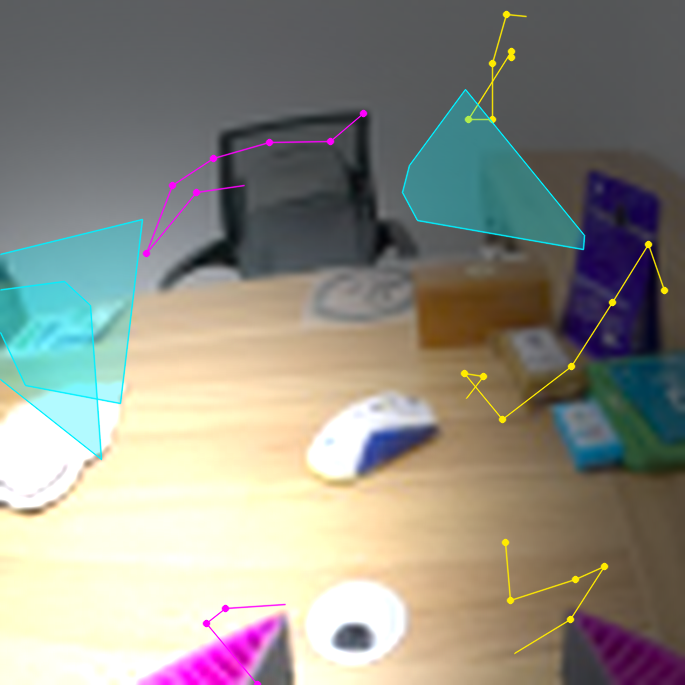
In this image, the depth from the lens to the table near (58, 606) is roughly 1.4 ft.
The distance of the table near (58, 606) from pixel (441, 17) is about 5.9 ft.
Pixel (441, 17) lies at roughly 5.3 ft from the camera.
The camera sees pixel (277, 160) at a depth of 4.8 ft.
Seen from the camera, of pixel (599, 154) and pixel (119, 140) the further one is pixel (119, 140).
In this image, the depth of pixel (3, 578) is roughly 1.5 ft.
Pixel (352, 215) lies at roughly 4.7 ft from the camera.
